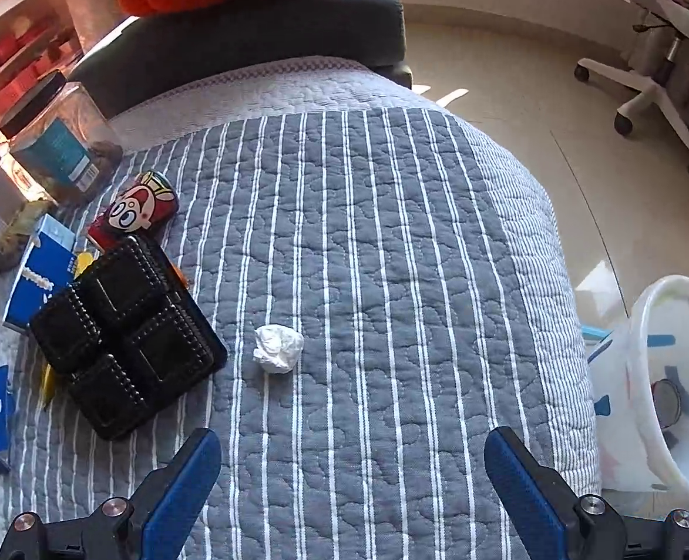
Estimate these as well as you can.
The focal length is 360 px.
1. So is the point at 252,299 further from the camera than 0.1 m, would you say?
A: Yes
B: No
A: Yes
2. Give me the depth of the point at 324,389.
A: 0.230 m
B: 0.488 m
A: 0.230 m
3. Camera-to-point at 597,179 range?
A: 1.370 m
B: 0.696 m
B: 0.696 m
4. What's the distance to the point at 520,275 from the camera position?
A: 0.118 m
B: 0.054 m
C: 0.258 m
C: 0.258 m
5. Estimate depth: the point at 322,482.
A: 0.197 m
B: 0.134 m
A: 0.197 m
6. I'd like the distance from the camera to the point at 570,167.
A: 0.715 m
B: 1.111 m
A: 0.715 m
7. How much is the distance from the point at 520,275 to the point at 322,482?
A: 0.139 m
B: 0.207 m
B: 0.207 m
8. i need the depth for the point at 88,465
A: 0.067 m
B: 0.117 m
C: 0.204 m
C: 0.204 m
